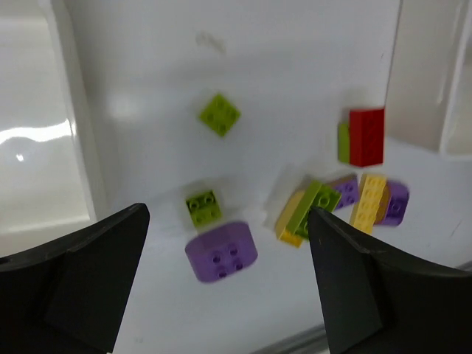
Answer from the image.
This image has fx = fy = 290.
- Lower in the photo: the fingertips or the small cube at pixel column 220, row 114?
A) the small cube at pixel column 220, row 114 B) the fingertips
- B
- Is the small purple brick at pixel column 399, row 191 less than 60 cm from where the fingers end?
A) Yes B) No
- A
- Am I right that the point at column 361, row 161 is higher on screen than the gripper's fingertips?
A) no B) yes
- B
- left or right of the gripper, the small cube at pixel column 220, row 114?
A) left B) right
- A
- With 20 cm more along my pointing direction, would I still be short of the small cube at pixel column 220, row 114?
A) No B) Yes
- A
